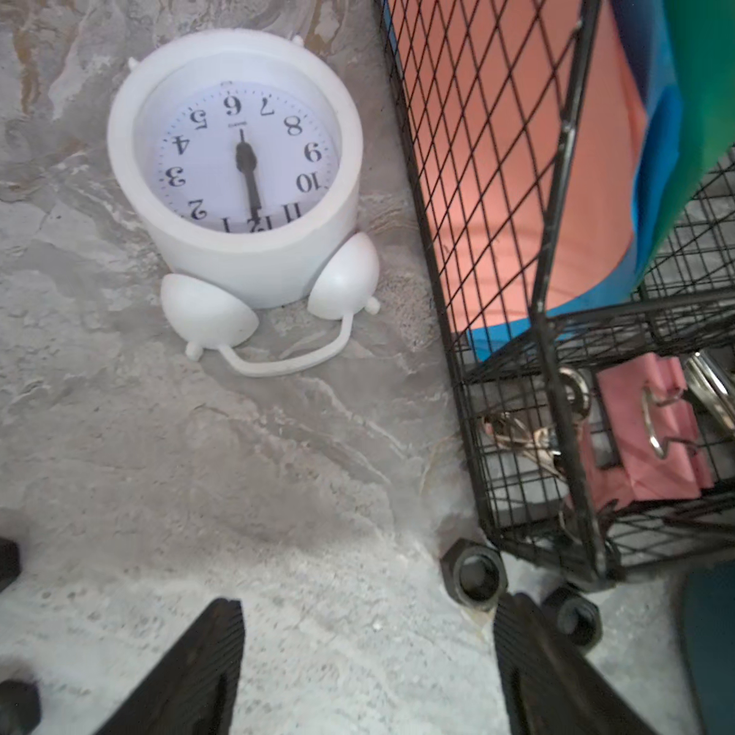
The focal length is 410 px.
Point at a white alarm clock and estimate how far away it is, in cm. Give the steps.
Pixel: (237, 160)
Opposite edges: (152, 236), (361, 159)
Size in pixels = √((361 - 152)² + (236 - 159)²) = 223 px
Actual size ≈ 7.4 cm
Depth = focal length · actual size / size in pixels = 410 · 7.4 / 223 = 13.6 cm
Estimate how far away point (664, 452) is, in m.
0.14
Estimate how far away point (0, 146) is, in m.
0.17
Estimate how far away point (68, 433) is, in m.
0.15
